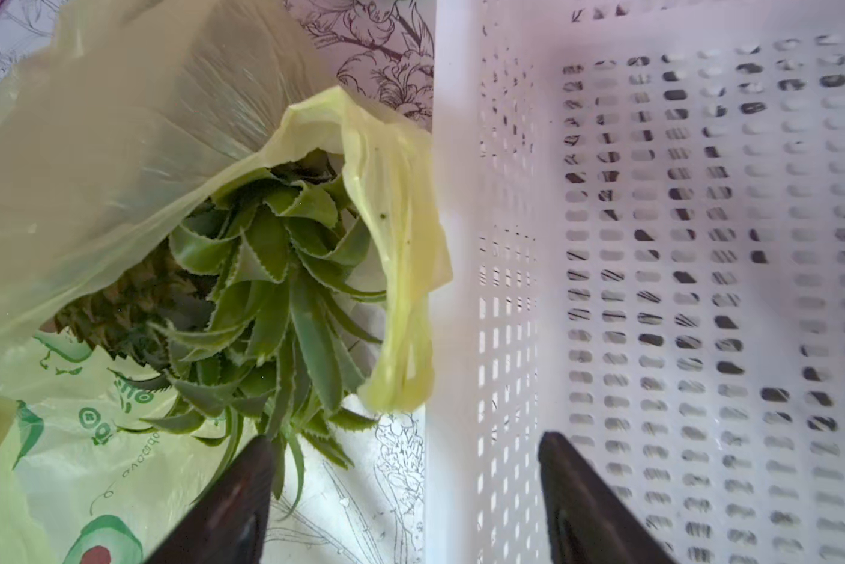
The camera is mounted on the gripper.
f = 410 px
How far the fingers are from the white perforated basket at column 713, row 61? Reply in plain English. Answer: 231 mm from the fingertips.
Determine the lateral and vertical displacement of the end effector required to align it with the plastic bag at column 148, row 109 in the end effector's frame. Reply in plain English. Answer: Jog 93 mm to the left and 59 mm up.
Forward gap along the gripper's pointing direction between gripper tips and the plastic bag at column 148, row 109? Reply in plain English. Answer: The plastic bag at column 148, row 109 is 84 mm ahead.
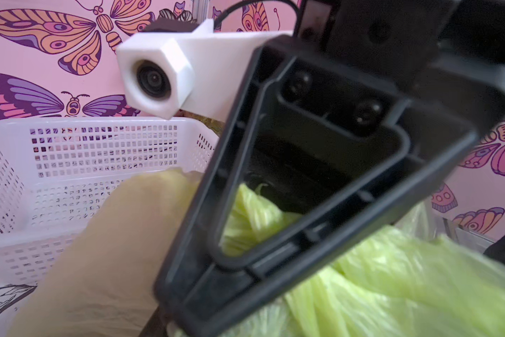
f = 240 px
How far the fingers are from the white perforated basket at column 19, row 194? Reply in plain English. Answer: 418 mm from the fingertips.
